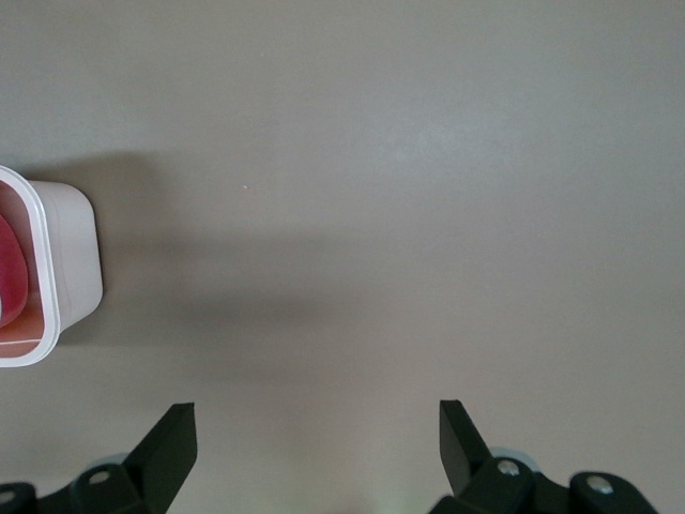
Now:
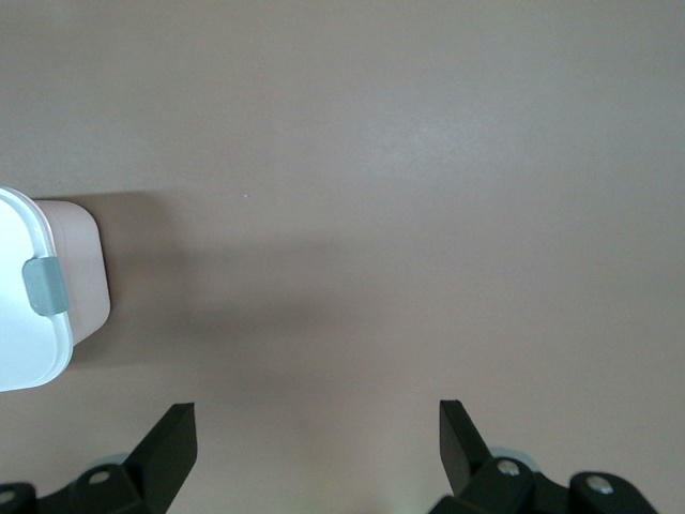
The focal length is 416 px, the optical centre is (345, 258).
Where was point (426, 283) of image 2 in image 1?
[423, 284]
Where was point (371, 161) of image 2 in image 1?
[375, 158]
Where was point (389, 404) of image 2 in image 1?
[379, 404]
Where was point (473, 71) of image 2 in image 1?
[482, 72]
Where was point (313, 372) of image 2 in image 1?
[304, 368]
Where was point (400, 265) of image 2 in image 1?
[398, 264]
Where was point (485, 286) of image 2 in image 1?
[482, 290]
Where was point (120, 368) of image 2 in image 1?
[108, 355]
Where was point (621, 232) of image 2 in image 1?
[621, 243]
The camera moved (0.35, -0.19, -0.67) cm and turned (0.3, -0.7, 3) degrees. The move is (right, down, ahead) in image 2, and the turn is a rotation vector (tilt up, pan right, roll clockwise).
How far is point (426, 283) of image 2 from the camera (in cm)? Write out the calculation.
Match in image 1: (423, 284)
Lens distortion: small
Corrected for the turn = (423, 284) rotated by (-0.3, 0.7, -3) degrees = (430, 282)
Parallax in x = 430 - 426 = 4 px, too small to triangulate
Estimated depth ~ 59.6 cm
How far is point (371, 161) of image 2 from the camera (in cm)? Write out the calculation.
Match in image 1: (375, 158)
Lens distortion: small
Corrected for the turn = (375, 158) rotated by (-0.3, 0.7, -3) degrees = (375, 159)
Parallax in x = 375 - 371 = 4 px, too small to triangulate
Estimated depth ~ 56.9 cm
